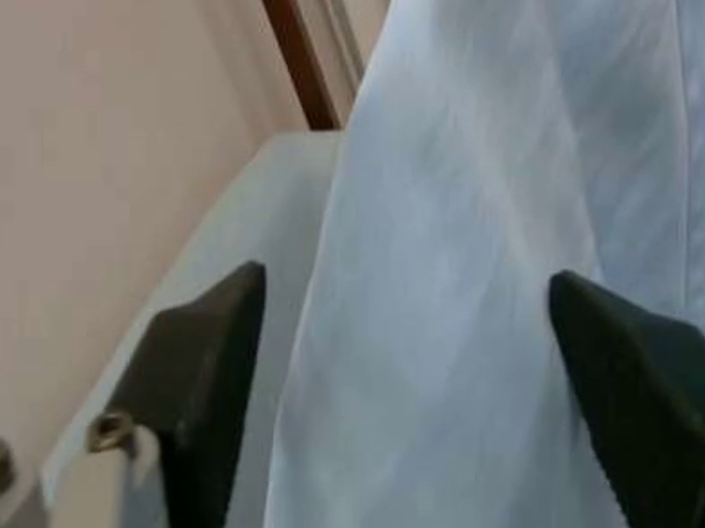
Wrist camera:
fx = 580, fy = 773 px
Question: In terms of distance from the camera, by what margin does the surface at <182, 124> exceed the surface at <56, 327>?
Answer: 208 mm.

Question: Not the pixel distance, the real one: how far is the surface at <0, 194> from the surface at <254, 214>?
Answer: 262 mm.

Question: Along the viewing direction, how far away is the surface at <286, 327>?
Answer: 666 mm.

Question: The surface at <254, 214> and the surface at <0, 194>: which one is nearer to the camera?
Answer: The surface at <0, 194>.

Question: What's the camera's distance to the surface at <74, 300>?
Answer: 585 mm.

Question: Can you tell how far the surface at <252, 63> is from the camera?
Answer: 935 mm.

